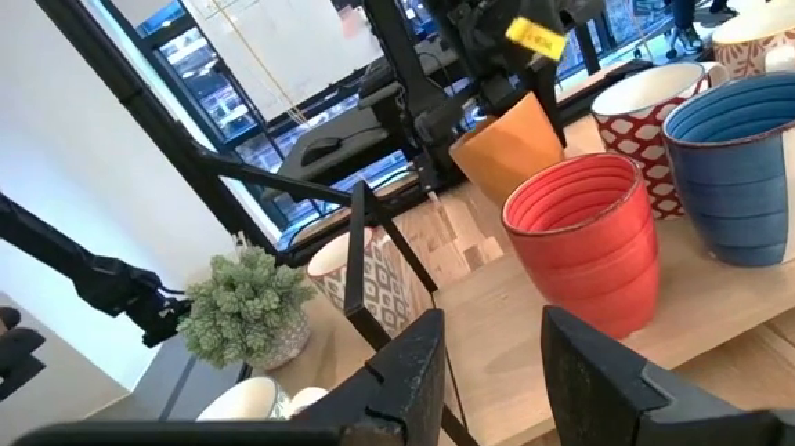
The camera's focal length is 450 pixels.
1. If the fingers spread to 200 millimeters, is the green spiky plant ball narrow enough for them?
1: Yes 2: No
1
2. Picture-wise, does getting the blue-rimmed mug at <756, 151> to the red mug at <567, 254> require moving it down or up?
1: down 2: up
1
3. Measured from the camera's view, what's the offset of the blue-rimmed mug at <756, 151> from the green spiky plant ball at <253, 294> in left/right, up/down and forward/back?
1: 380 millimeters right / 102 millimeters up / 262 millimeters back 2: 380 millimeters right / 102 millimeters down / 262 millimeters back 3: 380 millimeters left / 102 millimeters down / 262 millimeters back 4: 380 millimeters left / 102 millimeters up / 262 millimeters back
1
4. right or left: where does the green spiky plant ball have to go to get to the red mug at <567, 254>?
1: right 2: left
1
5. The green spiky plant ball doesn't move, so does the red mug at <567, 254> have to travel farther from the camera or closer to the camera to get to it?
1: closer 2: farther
2
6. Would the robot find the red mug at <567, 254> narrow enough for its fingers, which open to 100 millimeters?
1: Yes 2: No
1
